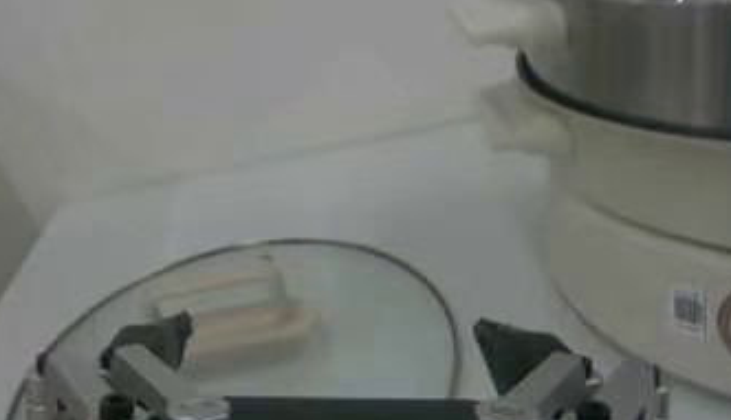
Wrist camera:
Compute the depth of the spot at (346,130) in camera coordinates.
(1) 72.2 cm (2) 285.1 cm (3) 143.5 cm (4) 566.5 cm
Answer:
1
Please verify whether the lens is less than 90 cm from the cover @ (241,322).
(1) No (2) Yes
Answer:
2
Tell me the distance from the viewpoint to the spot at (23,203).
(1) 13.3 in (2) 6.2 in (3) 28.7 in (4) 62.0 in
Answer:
3
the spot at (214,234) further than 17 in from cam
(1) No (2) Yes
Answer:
2
